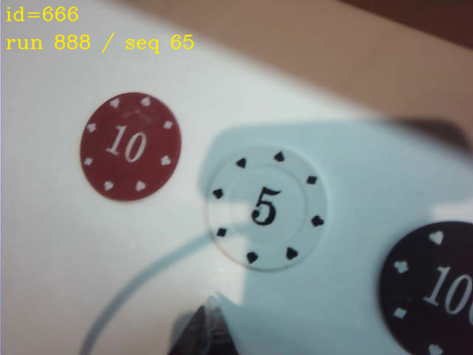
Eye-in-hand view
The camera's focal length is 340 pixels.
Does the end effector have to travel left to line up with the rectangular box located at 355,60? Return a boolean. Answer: False
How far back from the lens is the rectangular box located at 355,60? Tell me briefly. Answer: The depth is 106 mm.
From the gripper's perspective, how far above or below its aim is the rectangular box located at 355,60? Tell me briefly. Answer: I'd say 57 mm up.
